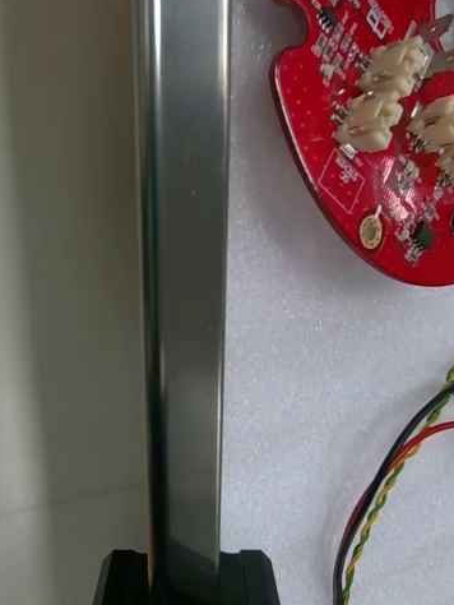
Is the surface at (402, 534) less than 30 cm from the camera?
Yes.
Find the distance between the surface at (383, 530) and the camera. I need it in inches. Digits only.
8.0
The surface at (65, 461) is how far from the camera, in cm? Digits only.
13.2
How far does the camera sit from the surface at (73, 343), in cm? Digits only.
12.4
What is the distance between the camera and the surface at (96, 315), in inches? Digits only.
4.9
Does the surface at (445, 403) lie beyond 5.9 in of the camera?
Yes.
